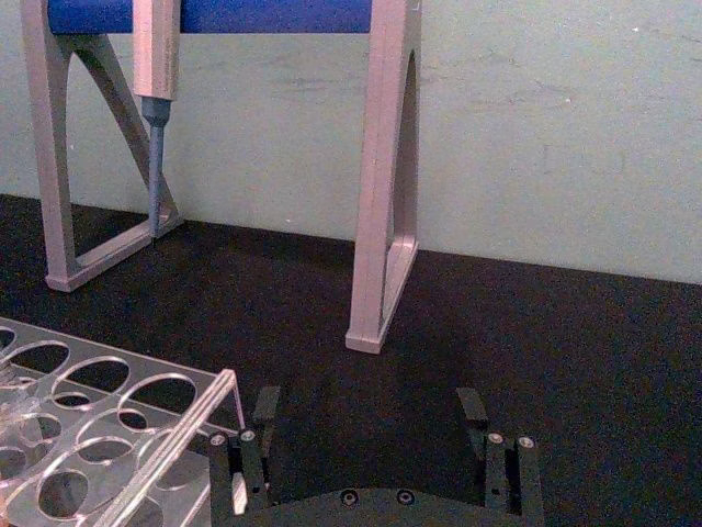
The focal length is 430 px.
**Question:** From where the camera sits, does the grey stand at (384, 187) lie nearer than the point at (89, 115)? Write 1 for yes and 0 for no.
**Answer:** 1

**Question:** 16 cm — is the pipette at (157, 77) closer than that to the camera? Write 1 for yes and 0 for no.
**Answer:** 0

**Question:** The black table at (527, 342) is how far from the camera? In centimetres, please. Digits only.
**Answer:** 31.9

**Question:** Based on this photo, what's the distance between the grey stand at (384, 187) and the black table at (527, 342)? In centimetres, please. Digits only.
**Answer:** 15.9

